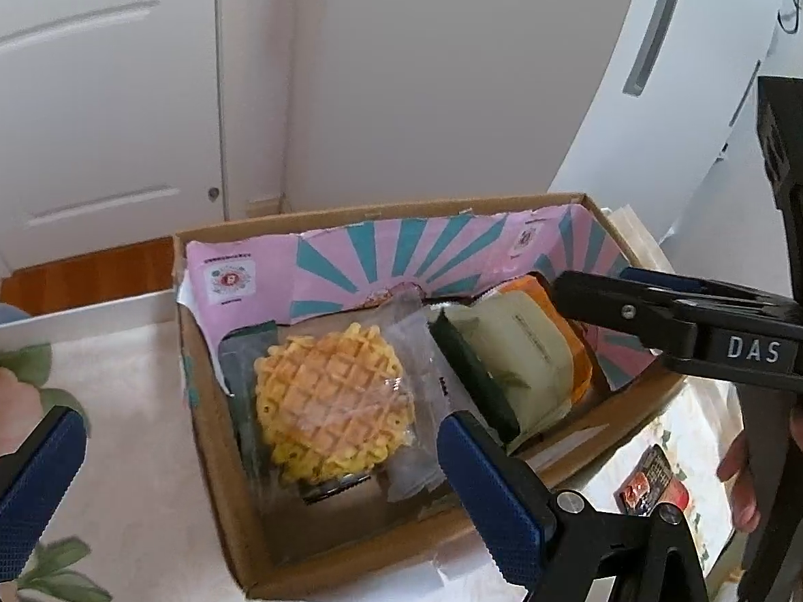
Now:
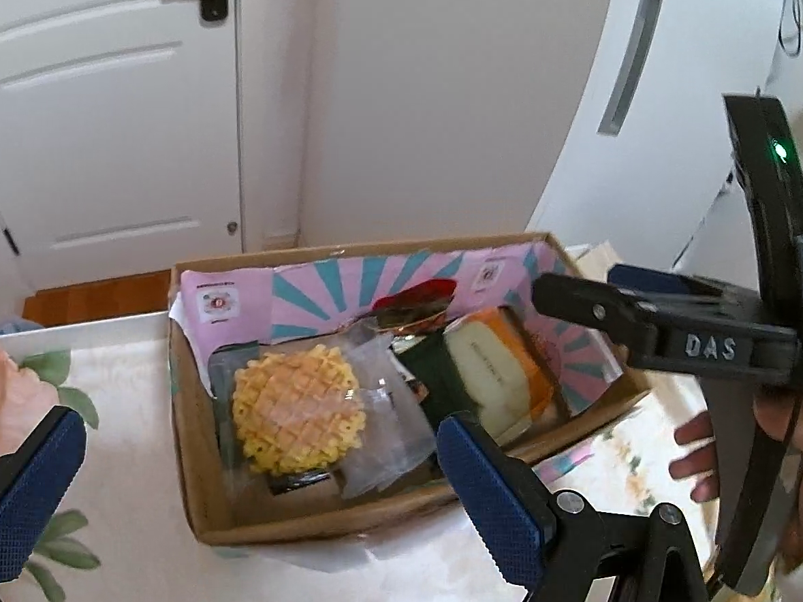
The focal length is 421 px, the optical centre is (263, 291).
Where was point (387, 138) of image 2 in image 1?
[383, 94]
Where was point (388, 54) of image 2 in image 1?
[385, 6]
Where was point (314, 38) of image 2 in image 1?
out of view
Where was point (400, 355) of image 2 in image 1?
[435, 331]
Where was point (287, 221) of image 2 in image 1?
[271, 184]
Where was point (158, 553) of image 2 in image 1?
[177, 581]
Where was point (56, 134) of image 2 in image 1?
[25, 104]
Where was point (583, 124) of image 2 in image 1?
[610, 83]
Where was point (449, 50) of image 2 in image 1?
[457, 1]
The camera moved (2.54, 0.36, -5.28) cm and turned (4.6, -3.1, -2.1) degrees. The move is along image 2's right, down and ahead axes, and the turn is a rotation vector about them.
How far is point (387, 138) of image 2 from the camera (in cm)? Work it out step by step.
Same point in image 1: (383, 94)
Lens distortion: too large to triangulate
Depth ≈ 68.7 cm
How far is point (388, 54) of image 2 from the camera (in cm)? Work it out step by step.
Same point in image 1: (385, 6)
Lens distortion: too large to triangulate
Depth ≈ 60.3 cm
